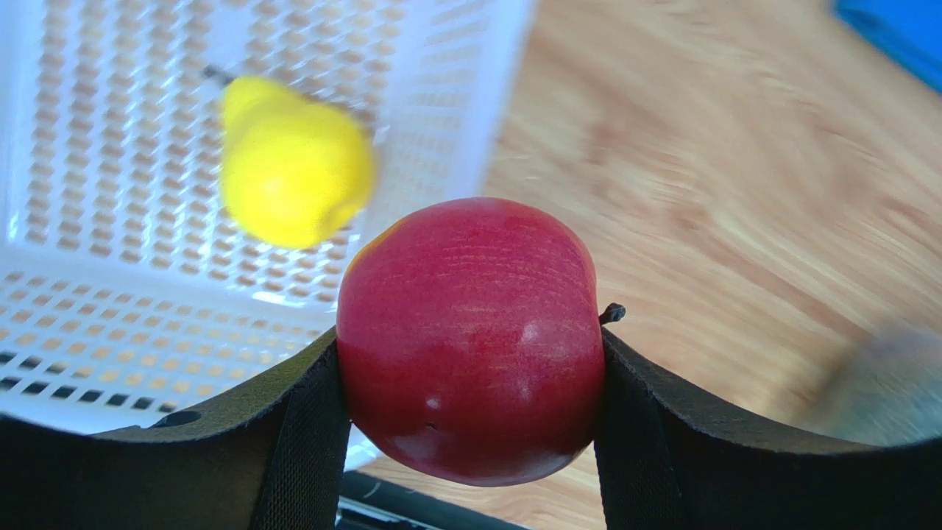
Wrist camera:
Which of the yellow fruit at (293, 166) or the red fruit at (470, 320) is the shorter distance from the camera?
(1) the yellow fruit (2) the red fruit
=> 2
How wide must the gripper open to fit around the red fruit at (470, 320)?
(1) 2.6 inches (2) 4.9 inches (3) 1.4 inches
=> 1
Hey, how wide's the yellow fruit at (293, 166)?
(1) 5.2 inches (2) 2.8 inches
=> 2
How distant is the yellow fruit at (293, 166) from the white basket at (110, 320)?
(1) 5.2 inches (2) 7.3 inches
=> 1
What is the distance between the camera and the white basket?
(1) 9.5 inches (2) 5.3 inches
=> 1
